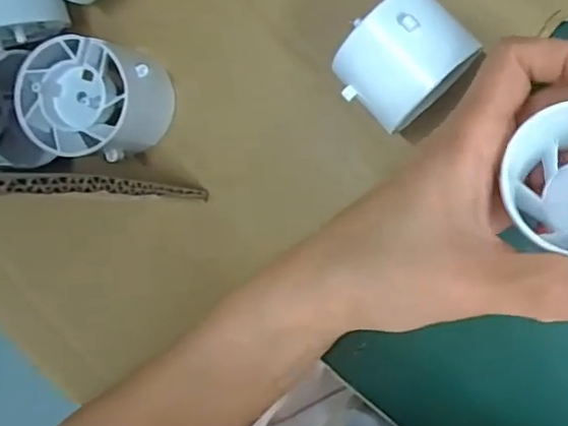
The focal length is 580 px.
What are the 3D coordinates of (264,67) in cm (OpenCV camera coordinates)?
(-0.8, -6.5, 26.0)

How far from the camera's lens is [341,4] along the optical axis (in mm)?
248

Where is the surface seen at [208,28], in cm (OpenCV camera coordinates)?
(-3.3, -8.3, 26.4)

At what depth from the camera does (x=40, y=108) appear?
256 millimetres

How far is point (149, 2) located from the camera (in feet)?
0.895

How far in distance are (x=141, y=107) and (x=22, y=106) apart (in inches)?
1.78

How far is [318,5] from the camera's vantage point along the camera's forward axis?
250 millimetres

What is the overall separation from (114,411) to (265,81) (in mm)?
144

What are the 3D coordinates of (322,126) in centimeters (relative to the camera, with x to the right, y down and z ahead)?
(1.8, -3.9, 25.8)

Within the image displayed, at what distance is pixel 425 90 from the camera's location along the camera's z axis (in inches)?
7.69

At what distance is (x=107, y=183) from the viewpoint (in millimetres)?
208

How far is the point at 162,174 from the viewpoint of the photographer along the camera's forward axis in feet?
0.921

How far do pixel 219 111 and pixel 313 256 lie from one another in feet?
0.330

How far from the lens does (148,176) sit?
11.10 inches

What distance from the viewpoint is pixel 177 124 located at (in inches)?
10.81

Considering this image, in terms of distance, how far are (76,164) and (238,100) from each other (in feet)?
0.270

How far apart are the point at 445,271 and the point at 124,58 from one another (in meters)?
0.161
